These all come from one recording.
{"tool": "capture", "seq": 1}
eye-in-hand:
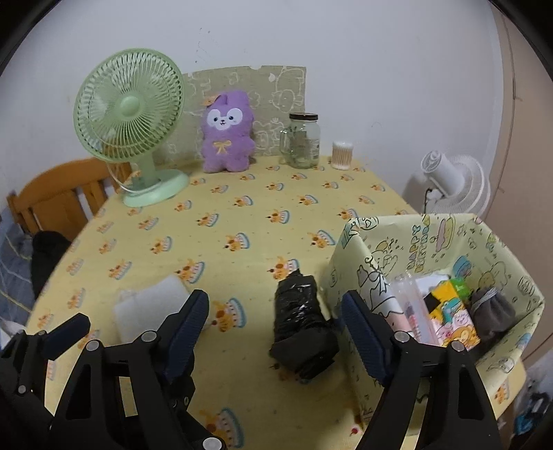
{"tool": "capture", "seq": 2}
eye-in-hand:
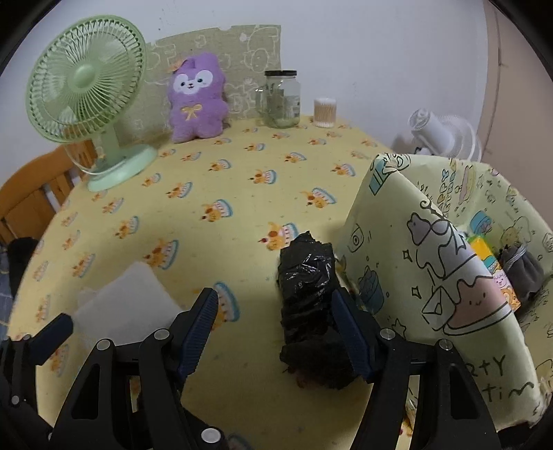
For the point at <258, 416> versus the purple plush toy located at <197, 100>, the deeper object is the purple plush toy located at <197, 100>.
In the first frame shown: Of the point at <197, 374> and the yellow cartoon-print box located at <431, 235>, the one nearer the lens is the point at <197, 374>.
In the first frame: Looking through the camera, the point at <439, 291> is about 0.158 meters away.
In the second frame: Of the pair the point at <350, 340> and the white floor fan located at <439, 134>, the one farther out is the white floor fan located at <439, 134>.
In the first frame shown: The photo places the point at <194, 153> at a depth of 0.572 meters.
